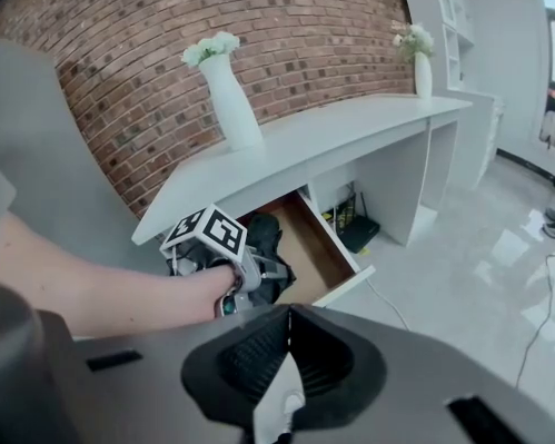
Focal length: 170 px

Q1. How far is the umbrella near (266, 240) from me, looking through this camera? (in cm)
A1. 33.3 cm

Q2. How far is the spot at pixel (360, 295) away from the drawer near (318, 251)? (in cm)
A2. 50.7 cm

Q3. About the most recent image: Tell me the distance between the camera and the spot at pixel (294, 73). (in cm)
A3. 66.8 cm

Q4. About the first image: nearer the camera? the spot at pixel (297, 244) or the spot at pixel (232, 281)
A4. The spot at pixel (232, 281)

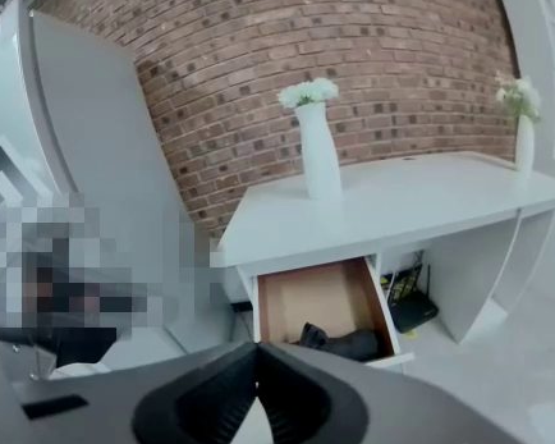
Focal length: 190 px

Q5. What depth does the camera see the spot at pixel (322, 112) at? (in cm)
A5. 44.6 cm

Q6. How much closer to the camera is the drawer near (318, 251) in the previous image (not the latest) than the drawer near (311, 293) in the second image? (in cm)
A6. 8.5 cm

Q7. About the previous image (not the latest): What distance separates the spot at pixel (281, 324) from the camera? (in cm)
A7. 9.3 cm

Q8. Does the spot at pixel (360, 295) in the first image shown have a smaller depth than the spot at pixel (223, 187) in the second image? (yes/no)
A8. Yes

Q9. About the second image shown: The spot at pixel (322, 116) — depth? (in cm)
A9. 45.0 cm

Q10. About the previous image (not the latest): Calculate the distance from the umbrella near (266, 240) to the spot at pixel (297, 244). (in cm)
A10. 14.6 cm

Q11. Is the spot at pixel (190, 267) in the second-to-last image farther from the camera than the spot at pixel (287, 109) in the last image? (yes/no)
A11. No

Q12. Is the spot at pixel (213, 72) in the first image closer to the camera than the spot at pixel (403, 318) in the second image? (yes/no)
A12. Yes

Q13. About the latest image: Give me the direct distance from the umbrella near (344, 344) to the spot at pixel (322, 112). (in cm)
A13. 53.1 cm

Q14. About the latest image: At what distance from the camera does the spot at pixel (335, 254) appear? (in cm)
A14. 40.5 cm

